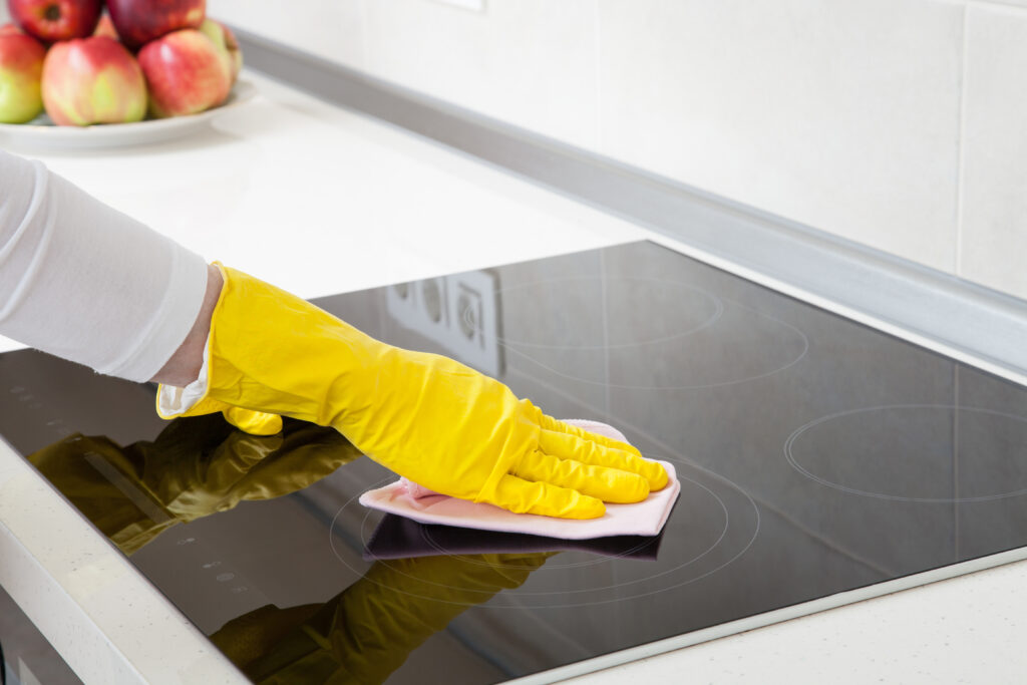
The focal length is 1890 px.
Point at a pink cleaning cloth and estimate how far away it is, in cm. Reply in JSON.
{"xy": [529, 524], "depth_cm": 92.2}
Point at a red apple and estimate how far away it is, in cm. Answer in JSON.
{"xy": [92, 83], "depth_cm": 166.1}
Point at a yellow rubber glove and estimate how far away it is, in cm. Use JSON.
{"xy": [408, 409], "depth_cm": 95.9}
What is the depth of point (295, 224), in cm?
144.6
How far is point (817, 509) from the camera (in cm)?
93.0
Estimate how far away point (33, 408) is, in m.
1.083
